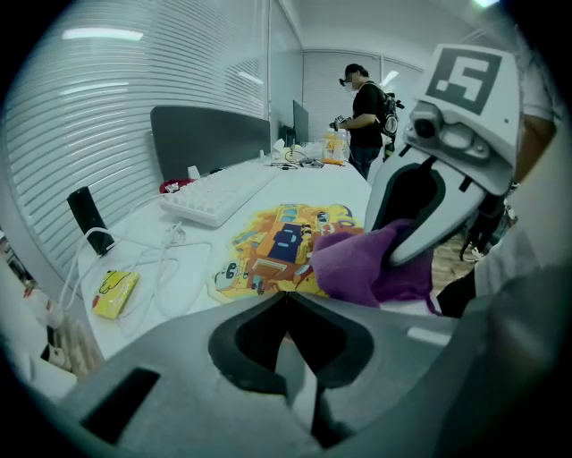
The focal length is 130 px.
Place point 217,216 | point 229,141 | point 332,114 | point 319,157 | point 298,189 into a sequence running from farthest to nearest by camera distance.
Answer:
1. point 332,114
2. point 319,157
3. point 229,141
4. point 298,189
5. point 217,216

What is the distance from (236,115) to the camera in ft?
1.584

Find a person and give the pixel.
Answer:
[365, 115]

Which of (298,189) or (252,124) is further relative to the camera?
(252,124)

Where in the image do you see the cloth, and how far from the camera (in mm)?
[366,264], 85 mm

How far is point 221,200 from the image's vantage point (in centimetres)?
20.7

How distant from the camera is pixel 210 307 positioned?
0.100 meters

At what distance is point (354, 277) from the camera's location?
8.0cm

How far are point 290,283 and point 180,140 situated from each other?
485 mm

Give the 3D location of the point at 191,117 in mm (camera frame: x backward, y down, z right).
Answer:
(-302, -351, -297)

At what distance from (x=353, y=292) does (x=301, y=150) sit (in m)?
0.833

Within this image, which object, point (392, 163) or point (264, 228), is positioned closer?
point (392, 163)

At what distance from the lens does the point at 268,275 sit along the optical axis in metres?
0.131

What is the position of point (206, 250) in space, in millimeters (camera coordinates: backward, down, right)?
(-156, 28, -100)

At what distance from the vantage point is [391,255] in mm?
96

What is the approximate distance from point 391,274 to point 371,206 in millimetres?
69

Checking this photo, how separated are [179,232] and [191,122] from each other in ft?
1.269

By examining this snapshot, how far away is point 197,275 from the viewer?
0.126 m

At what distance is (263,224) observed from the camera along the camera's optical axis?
204 millimetres
